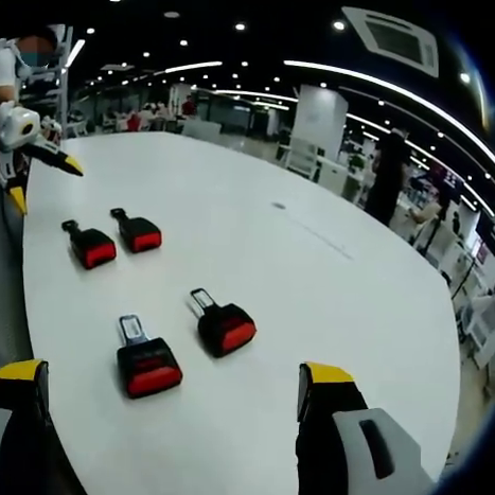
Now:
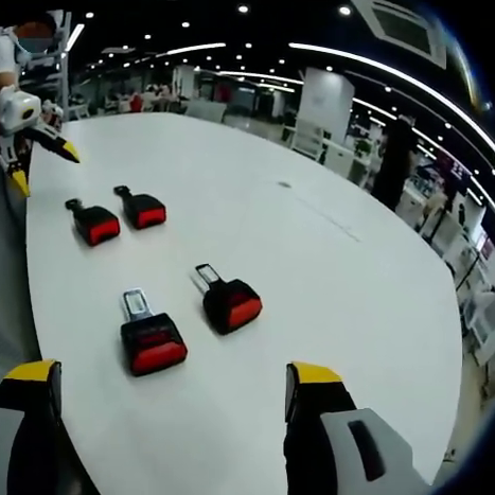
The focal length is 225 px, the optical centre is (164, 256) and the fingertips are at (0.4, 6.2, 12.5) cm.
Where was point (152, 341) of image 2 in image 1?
[147, 366]
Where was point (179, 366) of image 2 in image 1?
[175, 389]
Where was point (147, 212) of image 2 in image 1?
[143, 236]
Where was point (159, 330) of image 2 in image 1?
[154, 354]
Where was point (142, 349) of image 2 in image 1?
[138, 372]
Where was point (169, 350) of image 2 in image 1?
[164, 374]
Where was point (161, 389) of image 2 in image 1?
[158, 411]
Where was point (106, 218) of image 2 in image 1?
[102, 242]
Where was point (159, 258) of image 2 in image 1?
[154, 282]
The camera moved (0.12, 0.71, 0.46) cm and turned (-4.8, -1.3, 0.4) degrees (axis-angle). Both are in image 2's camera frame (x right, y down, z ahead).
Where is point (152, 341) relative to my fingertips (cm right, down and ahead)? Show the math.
In image 1: (147, 366)
Lens distortion: too large to triangulate
Depth ≈ 17.9 cm
Right of the camera ≈ -1.1 cm
Down from the camera ≈ 7.2 cm
Offset = (right, down, depth) - fingertips = (-1.1, 7.2, 17.9) - (0.4, 6.2, 12.5) = (-1.5, 1.0, 5.4) cm
Between the fingers? no
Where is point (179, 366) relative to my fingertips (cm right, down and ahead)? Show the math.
In image 1: (175, 389)
Lens distortion: too large to triangulate
Depth ≈ 19.0 cm
Right of the camera ≈ 1.4 cm
Down from the camera ≈ 10.1 cm
Offset = (right, down, depth) - fingertips = (1.4, 10.1, 19.0) - (0.4, 6.2, 12.5) = (1.0, 3.9, 6.5) cm
Between the fingers? no
